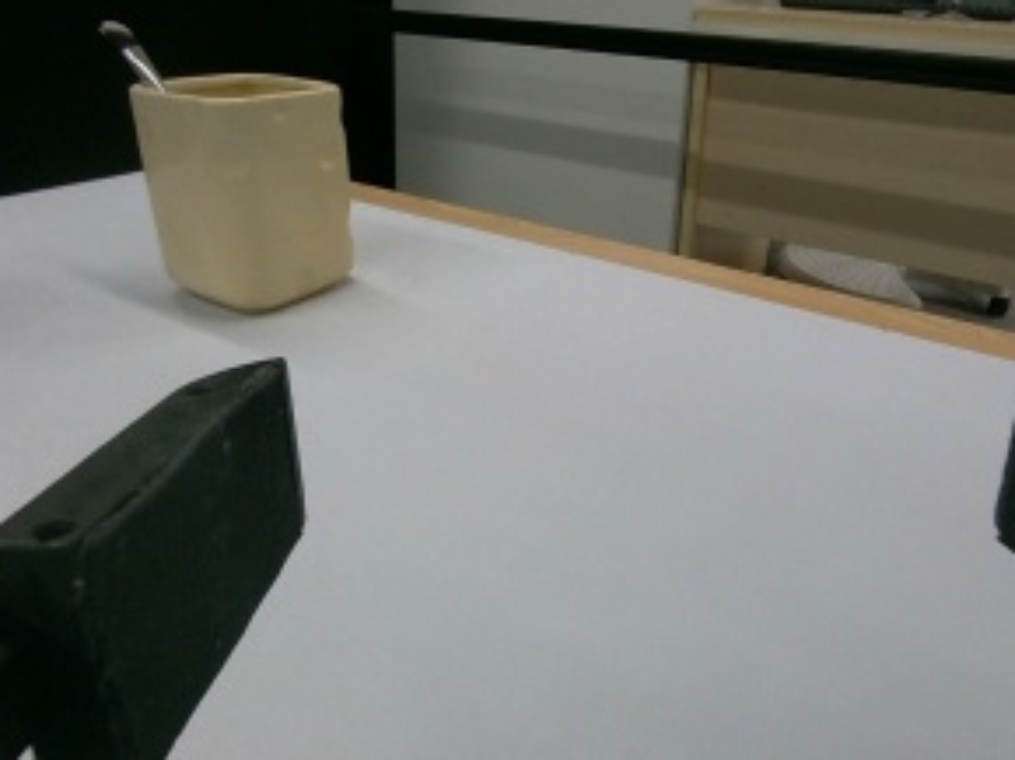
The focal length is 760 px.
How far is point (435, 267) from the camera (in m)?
0.47
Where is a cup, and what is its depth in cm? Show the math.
Position in the image: (243, 141)
Edge pixels: (153, 204), (347, 175)
Apparent span = √((347 - 153)² + (204 - 175)²) = 196 px
True span ≈ 9.7 cm
Depth = focal length · true span / apparent span = 760 · 9.7 / 196 = 37.6 cm
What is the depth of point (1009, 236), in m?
1.29
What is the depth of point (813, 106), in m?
1.39
